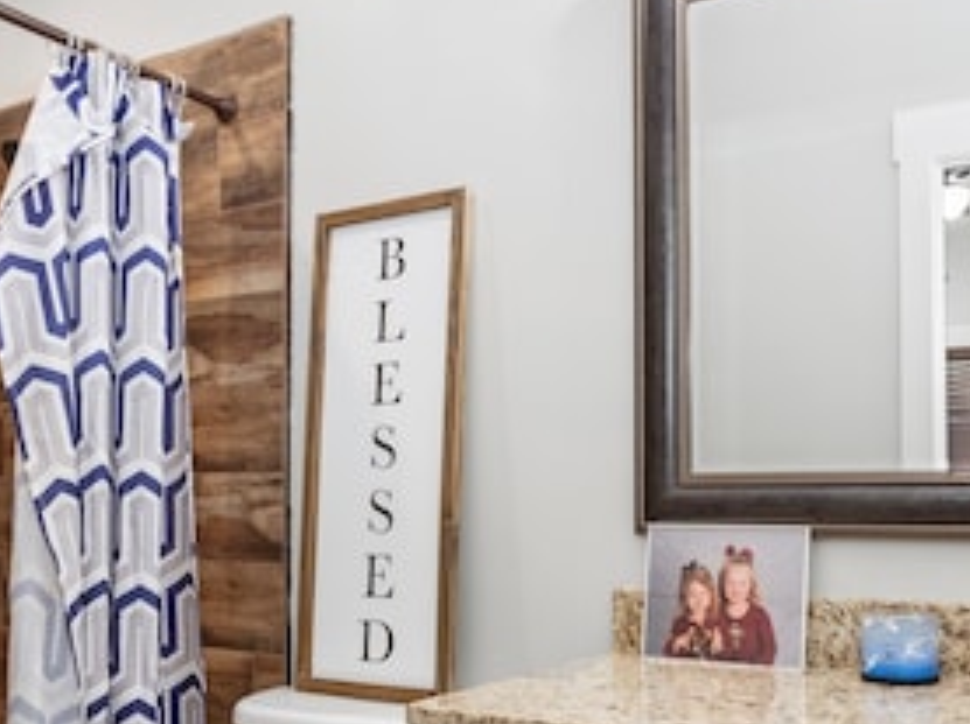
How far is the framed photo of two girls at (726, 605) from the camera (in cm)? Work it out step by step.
Endpoints: (644, 596), (808, 596)
Physical size ≈ 25.4 cm
Apparent size = 808 - 644 = 164 px
Focal length ≈ 1140 px
Depth = focal length * physical size / apparent size = 1140 * 25.4 / 164 = 176.6 cm
